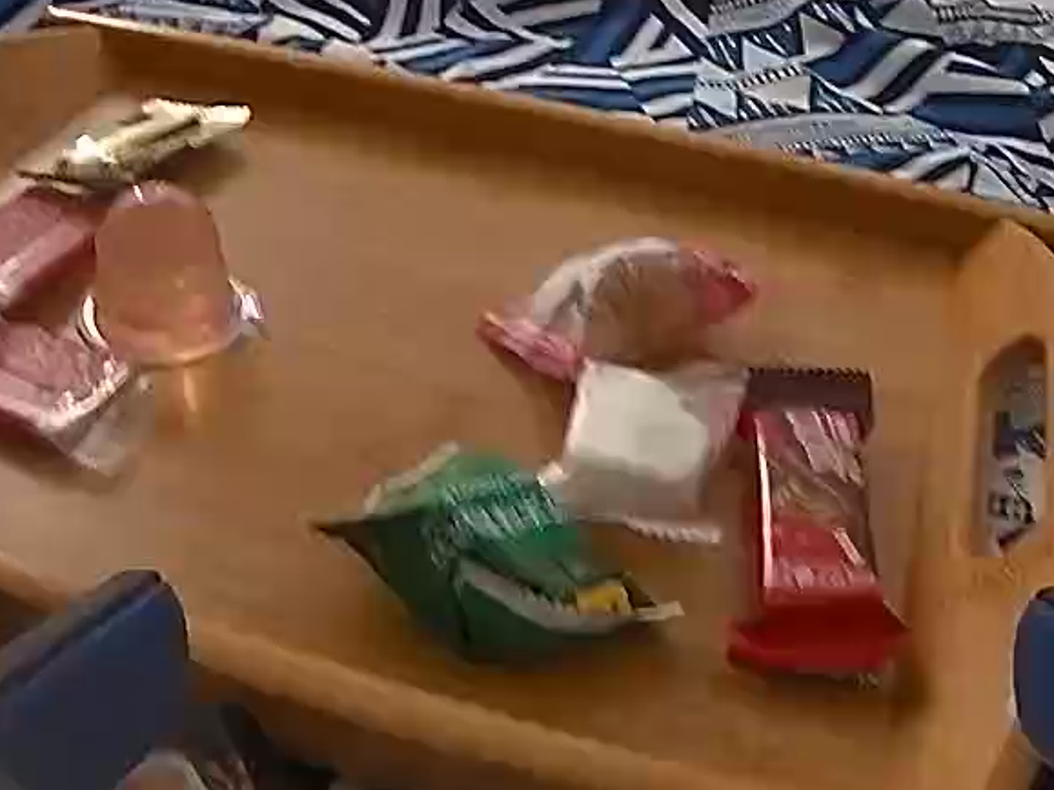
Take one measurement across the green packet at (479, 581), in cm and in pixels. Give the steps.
Physical size: about 4.0 cm
Opposite edges: (429, 633), (559, 501)
Size in the image = sqrt((559 - 429)^2 + (633 - 501)^2) = 185 px
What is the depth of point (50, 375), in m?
0.321
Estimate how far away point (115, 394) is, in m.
0.323
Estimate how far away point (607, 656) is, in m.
0.277
